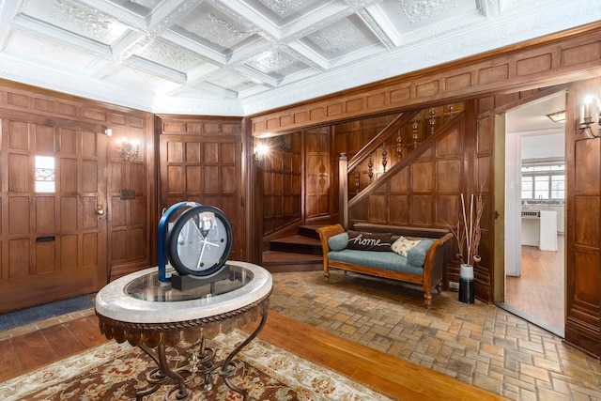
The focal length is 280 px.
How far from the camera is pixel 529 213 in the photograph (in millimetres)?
7059

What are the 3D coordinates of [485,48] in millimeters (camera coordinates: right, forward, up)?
(1664, 2496, 1365)

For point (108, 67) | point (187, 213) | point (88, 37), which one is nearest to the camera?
point (187, 213)

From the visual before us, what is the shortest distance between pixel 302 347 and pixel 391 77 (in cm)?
289

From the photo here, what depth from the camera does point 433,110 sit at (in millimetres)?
5551

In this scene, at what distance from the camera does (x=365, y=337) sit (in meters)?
2.66

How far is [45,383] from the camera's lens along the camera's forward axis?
77.4 inches

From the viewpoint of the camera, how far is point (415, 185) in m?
4.48

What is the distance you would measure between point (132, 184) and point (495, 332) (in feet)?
16.4

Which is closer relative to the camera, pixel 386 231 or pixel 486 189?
pixel 486 189

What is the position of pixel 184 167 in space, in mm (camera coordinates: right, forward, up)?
(-1894, 4543, 537)

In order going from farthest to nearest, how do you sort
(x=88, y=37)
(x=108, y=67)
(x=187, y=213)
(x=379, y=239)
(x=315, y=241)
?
(x=315, y=241) → (x=379, y=239) → (x=108, y=67) → (x=88, y=37) → (x=187, y=213)

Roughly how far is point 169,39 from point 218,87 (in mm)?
1459

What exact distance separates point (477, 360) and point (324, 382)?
132cm

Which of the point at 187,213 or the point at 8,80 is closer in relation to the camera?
the point at 187,213

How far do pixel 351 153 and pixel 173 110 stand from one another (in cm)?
430

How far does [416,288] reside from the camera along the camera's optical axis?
4.02m

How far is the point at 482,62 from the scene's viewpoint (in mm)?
2592

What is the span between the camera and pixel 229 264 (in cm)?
213

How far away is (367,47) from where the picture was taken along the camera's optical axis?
117 inches

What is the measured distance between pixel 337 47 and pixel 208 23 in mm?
1320

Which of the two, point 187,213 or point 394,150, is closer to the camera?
point 187,213

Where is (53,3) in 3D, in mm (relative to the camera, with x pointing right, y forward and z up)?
(-2041, 2295, 1627)
